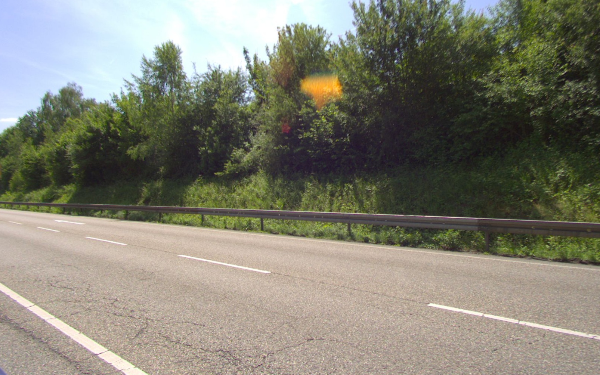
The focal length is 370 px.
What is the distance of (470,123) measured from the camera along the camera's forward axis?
12.9 meters

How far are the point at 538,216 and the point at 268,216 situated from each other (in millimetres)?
8481

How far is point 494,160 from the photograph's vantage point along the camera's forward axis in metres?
12.7

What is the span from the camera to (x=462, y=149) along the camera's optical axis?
43.4ft

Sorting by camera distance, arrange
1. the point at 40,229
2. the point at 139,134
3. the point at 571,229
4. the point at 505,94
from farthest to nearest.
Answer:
the point at 139,134 → the point at 40,229 → the point at 505,94 → the point at 571,229

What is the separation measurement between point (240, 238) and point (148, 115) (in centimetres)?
1685

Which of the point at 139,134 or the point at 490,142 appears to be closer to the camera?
the point at 490,142

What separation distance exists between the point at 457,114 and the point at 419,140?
203 centimetres

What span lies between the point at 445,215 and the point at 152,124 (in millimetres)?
19446

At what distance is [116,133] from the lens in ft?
94.7

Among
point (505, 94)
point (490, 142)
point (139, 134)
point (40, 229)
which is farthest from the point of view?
point (139, 134)

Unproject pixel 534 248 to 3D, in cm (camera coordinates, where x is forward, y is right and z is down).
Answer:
(873, 539, 137)

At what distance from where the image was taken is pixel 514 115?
12.7m

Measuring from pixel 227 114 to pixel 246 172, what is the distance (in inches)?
186

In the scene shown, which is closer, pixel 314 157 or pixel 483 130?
pixel 483 130

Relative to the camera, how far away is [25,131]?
68.8m

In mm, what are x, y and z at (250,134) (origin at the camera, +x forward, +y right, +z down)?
(24189, -3194, -3376)

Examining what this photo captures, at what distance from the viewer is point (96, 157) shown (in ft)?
101

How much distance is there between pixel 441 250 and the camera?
9.06m

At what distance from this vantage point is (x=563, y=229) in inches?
322

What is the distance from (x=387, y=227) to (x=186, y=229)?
25.5 feet

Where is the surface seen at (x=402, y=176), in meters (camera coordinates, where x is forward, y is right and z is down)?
(13.71, 3.72, -0.38)

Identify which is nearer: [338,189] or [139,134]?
[338,189]
